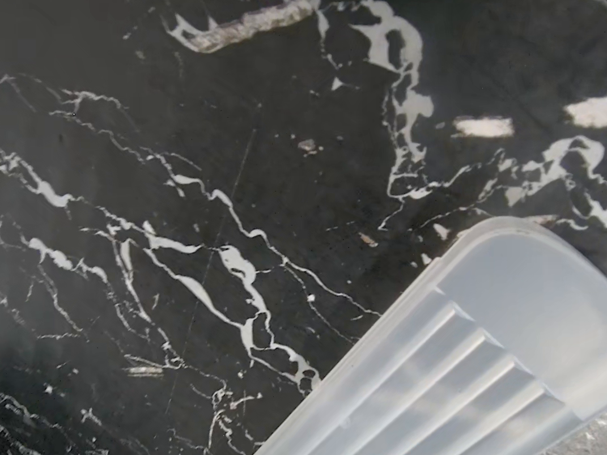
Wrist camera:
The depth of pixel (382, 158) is 15 cm.
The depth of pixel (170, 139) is 18 cm.
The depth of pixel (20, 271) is 24 cm.
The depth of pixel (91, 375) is 24 cm.
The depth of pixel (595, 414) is 12 cm.
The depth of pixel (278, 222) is 17 cm.
